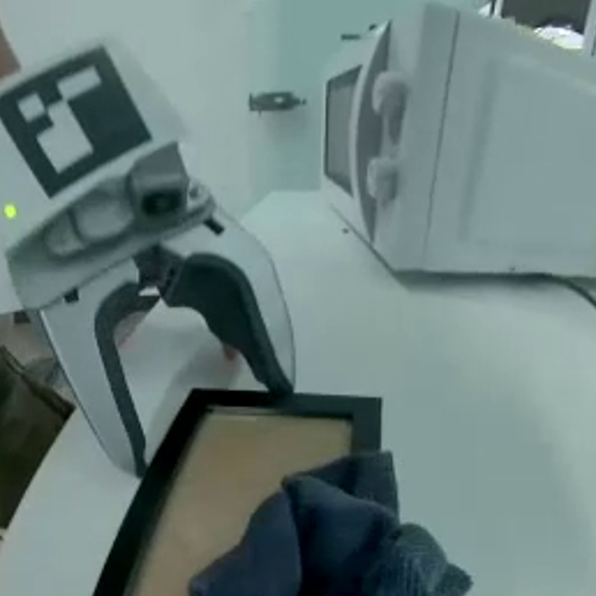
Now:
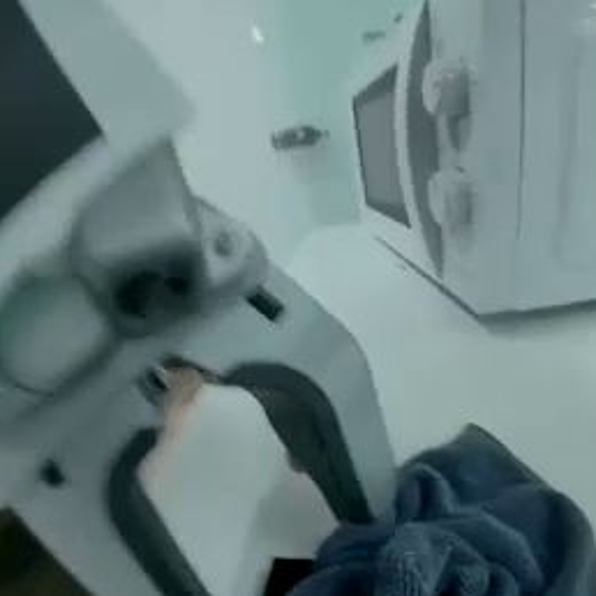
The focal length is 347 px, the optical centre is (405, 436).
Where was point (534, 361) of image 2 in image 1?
[435, 313]
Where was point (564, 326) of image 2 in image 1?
[468, 293]
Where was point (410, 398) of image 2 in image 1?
[330, 328]
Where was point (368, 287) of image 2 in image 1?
[313, 245]
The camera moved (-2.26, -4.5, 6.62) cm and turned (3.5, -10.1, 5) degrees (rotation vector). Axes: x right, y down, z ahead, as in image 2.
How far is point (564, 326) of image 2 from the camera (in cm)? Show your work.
Same point in image 1: (468, 293)
Lens distortion: too large to triangulate
Depth by eye ~ 28.2 cm
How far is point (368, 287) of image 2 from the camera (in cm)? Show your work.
Same point in image 1: (313, 245)
Lens distortion: too large to triangulate
Depth by eye ~ 37.3 cm
